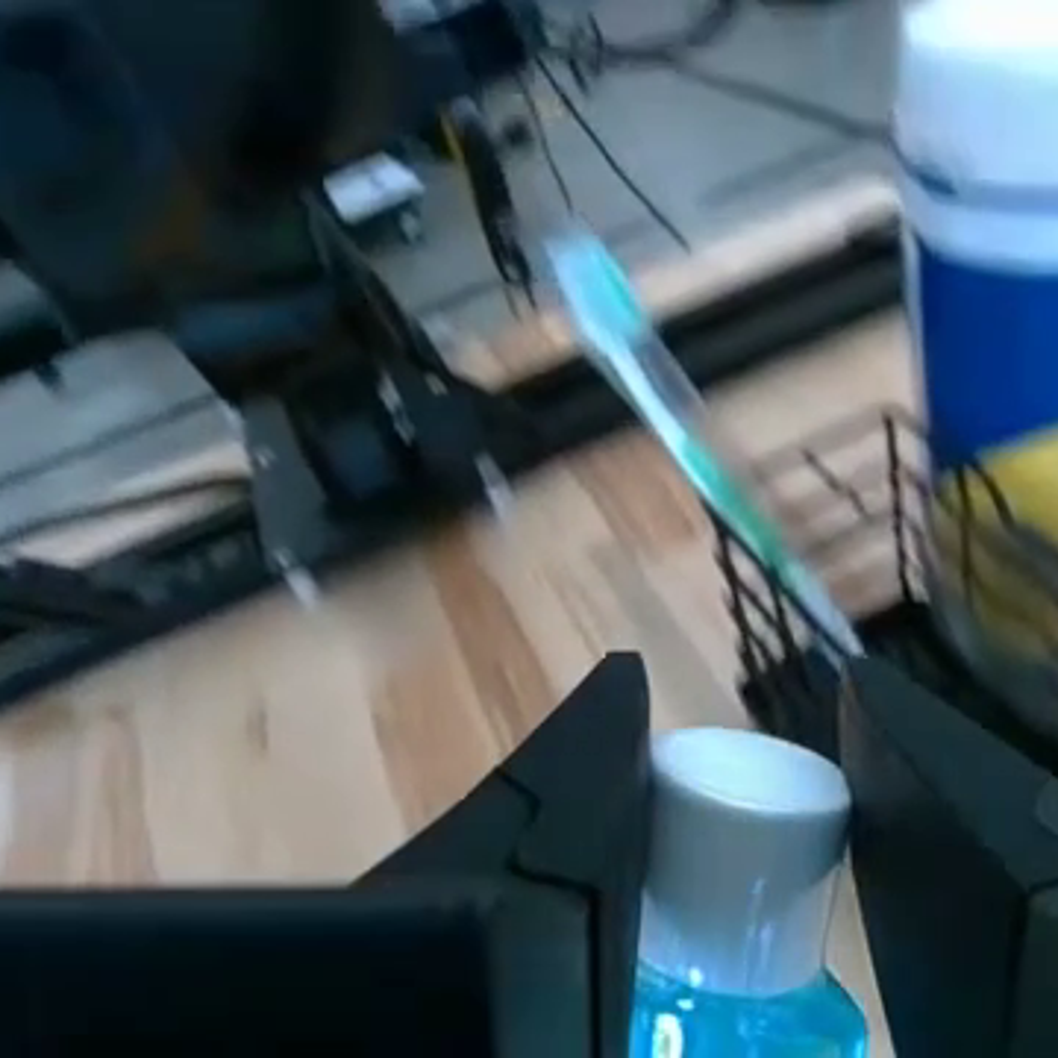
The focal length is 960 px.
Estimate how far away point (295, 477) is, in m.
0.512
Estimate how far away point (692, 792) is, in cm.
9.4
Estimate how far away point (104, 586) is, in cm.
45.5
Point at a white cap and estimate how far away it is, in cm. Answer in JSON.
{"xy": [747, 792], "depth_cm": 9.4}
